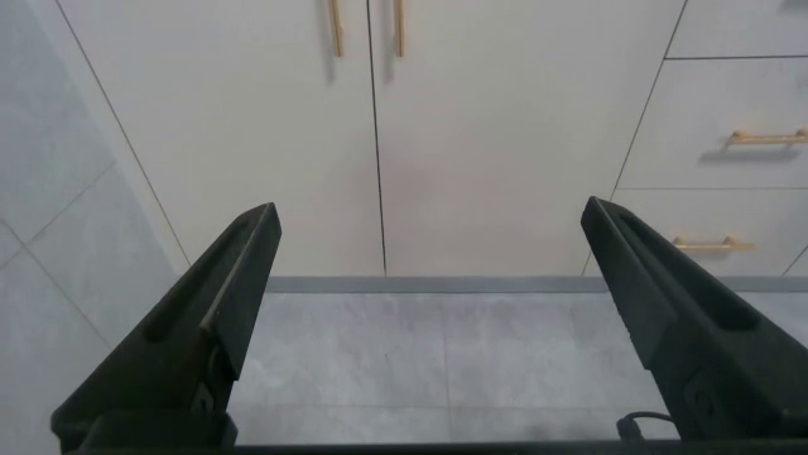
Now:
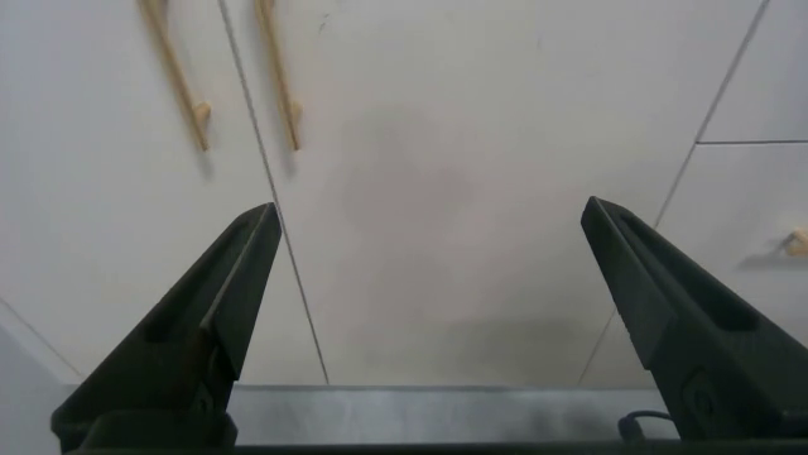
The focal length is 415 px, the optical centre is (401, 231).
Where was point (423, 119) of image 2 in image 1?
[485, 37]
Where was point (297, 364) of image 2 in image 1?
[364, 253]
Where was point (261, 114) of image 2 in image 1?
[381, 31]
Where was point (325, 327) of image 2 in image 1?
[392, 215]
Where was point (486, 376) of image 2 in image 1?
[510, 266]
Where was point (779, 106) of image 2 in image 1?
[716, 31]
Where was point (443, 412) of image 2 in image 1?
[472, 308]
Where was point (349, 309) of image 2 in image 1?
[413, 196]
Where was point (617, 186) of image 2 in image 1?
[612, 91]
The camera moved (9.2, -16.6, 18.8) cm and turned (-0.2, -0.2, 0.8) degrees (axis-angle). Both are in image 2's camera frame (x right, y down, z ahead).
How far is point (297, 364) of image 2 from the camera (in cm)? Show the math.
Match in image 1: (364, 253)
Lens distortion: small
Corrected for the turn = (364, 253) rotated by (0.2, 0.2, -0.8) degrees = (366, 252)
Shift in y = 252 - 364 = -112 px
Pixels from centre = 252 - 231 = 21 px
Depth = (focal length × move down - pixels from centre × move ahead) / shift = (415 × (-16.6) - 21 × 18.8) / (-112) = (-6889 - 394.8) / (-112) = -7283.8 / (-112) = 65.0 cm
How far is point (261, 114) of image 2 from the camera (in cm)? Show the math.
Match in image 1: (381, 31)
Lens distortion: small
Corrected for the turn = (381, 31) rotated by (0.2, 0.2, -0.8) degrees = (380, 30)
Shift in x = 380 - 261 = 119 px
Pixels from centre = 380 - 401 = -21 px
Depth = (focal length × move right - pixels from centre × move ahead) / shift = (415 × 9.2 - (-21) × 18.8) / 119 = (3818 - (-394.8)) / 119 = 4212.8 / 119 = 35.4 cm
